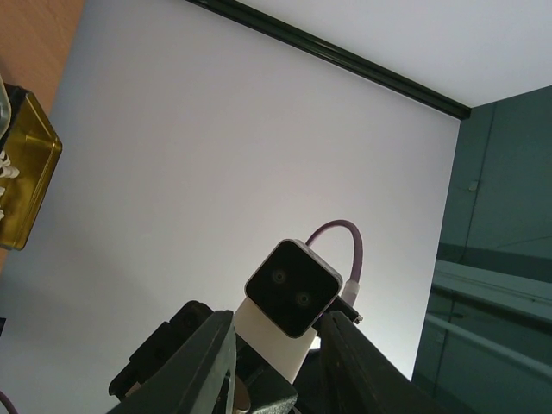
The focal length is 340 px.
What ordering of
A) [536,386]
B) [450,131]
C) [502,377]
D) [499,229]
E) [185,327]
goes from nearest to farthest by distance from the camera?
[185,327]
[450,131]
[536,386]
[502,377]
[499,229]

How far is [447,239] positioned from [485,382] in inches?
50.10

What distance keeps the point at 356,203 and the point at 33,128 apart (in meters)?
0.66

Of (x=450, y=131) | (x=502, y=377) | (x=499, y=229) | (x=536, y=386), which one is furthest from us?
(x=499, y=229)

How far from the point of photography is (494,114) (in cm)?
331.7

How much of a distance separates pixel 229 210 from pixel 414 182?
488 mm

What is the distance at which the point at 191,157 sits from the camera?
721 mm

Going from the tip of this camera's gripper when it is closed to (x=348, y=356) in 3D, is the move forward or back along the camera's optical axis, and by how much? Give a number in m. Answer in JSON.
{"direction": "back", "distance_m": 0.031}

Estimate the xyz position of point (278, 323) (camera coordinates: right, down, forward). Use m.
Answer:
(0.003, 0.063, 0.182)

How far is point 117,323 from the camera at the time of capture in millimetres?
675

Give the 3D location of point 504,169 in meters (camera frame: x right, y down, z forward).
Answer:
(2.139, -0.356, 3.094)

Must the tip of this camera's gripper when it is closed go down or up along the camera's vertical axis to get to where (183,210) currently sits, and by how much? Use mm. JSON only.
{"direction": "up", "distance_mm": 30}

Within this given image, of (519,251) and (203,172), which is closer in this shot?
(203,172)

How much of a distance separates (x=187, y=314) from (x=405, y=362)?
850 mm

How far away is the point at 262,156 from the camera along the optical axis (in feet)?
2.51

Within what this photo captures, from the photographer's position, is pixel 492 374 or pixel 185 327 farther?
pixel 492 374

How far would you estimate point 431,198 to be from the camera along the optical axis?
894 millimetres

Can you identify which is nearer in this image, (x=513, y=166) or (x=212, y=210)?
(x=212, y=210)

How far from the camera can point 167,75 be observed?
70.9 cm

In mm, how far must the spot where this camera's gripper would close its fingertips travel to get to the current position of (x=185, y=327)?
102

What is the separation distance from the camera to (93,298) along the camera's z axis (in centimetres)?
66.3

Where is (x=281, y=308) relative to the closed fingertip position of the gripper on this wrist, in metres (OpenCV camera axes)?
(0.003, 0.019, 0.087)

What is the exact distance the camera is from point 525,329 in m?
2.57

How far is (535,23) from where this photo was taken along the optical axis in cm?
57.4

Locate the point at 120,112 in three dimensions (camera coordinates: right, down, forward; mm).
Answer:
(-310, -193, 680)

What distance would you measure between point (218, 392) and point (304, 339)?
118 mm

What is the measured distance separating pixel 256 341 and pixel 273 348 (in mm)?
10
